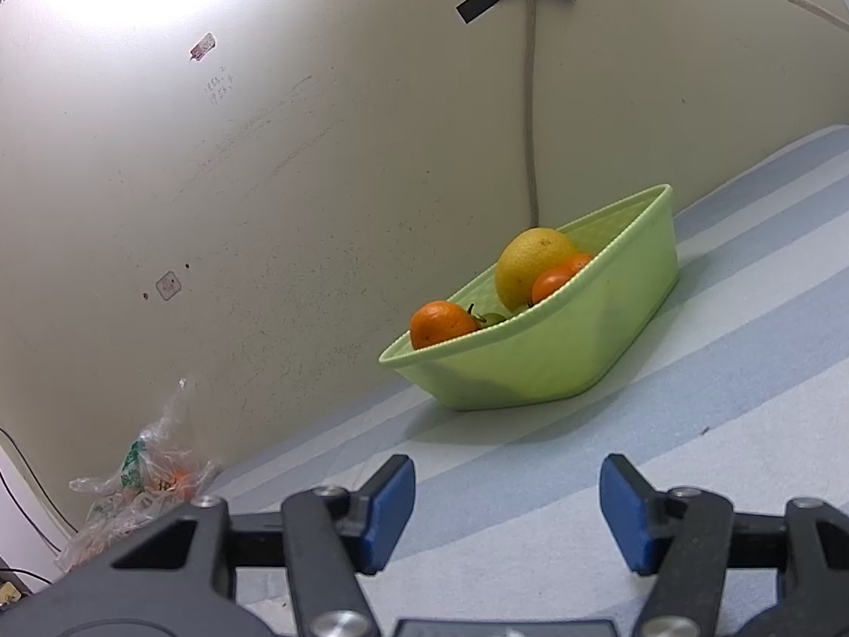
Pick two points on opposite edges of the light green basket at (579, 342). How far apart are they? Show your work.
True size ≈ 17.7 cm
Edges: (426, 392), (676, 251)
Size in the image = √((676 - 426)² + (392 - 251)²) = 287 px
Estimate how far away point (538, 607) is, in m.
0.17
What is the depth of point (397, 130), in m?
0.48
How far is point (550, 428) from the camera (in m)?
0.27
